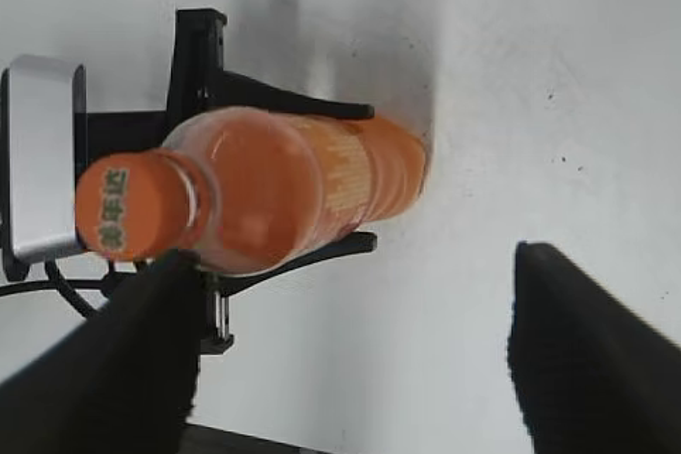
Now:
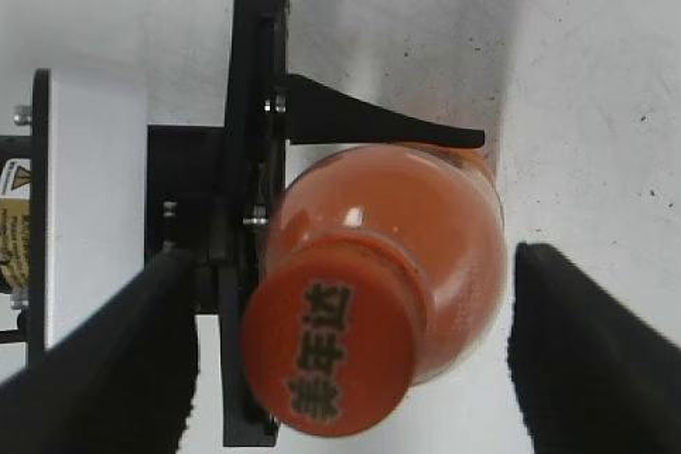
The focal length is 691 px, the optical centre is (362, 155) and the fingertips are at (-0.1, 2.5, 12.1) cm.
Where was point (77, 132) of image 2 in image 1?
[26, 106]
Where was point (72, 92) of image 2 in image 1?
[24, 80]
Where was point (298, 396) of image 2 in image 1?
[103, 237]
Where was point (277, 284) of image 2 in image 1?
[92, 173]
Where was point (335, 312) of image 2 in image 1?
[118, 185]
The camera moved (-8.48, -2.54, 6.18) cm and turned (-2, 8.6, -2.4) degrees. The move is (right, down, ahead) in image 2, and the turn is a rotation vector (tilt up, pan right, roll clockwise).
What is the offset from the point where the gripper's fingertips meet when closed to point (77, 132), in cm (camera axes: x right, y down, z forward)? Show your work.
In image 1: (26, 106)
Lens distortion: small
Corrected for the turn = (26, 106) rotated by (2, -8.6, 2.4) degrees = (-112, 58)
Disparity in x = -112 - 77 = -189 px
Pixels from centre = -112 - 362 = -474 px
Depth = (focal length * move right - pixels from centre * move ahead) / disparity = (691 * (-8.48) - (-474) * 6.18) / (-189) = (-5859.68 - (-2929.32)) / (-189) = -2930.36 / (-189) = 15.5 cm
Right of the camera = (x - centre x) * depth / focal length = (77 - 362) * 15.5 / 691 = -6.4 cm
Down from the camera = (y - centre y) * depth / focal length = (132 - 155) * 15.5 / 691 = -0.5 cm
Offset = (right, down, depth) - fingertips = (-6.4, -0.5, 15.5) - (-0.1, 2.5, 12.1) = (-6.3, -3.0, 3.4) cm
Would closing now pinch that exact spot? no
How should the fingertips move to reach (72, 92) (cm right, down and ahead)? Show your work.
In image 1: (24, 80)
Lens distortion: small
Corrected for the turn = (24, 80) rotated by (2, -8.6, 2.4) degrees = (-114, 30)
Disparity in x = -114 - 72 = -186 px
Pixels from centre = -114 - 362 = -476 px
Depth = (focal length * move right - pixels from centre * move ahead) / disparity = (691 * (-8.48) - (-476) * 6.18) / (-186) = (-5859.68 - (-2941.68)) / (-186) = -2918 / (-186) = 15.7 cm
Right of the camera = (x - centre x) * depth / focal length = (72 - 362) * 15.7 / 691 = -6.6 cm
Down from the camera = (y - centre y) * depth / focal length = (92 - 155) * 15.7 / 691 = -1.4 cm
Offset = (right, down, depth) - fingertips = (-6.6, -1.4, 15.7) - (-0.1, 2.5, 12.1) = (-6.5, -3.9, 3.6) cm
Would closing now pinch that exact spot? no
